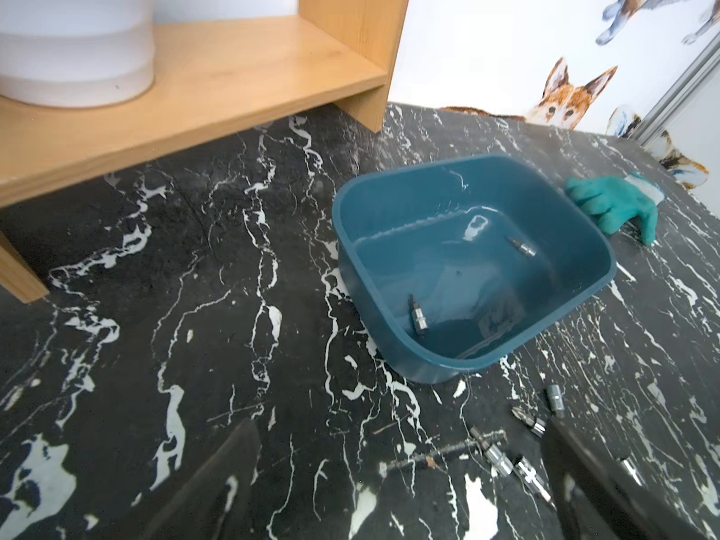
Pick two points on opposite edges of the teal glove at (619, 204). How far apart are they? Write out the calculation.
True span: about 13.5 cm
Edges: (567, 191), (657, 215)
Span in pixels = sqrt((657 - 567)^2 + (215 - 191)^2) = 93 px
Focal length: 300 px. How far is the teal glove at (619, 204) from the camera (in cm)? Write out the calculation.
Distance from the camera = focal length * true span / span in pixels = 300 * 13.5 / 93 = 43.5 cm
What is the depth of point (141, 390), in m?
0.180
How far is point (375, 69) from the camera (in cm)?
35.1
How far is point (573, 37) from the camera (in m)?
0.498
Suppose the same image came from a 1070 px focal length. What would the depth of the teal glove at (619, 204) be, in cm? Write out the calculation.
Distance from the camera = focal length * true span / span in pixels = 1070 * 13.5 / 93 = 155.3 cm
